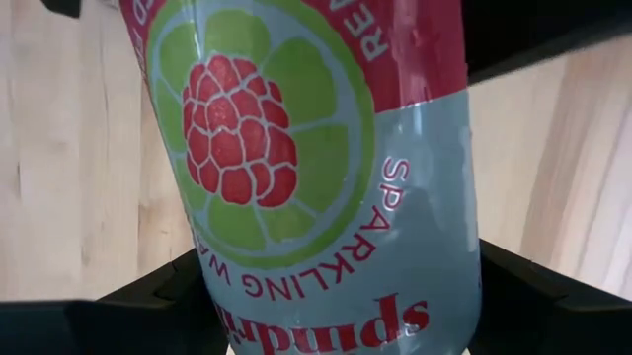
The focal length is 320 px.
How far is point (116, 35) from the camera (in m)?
0.223
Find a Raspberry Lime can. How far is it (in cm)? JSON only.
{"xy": [308, 92], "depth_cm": 5.1}
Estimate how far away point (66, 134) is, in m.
0.237
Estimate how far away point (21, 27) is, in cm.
22.3
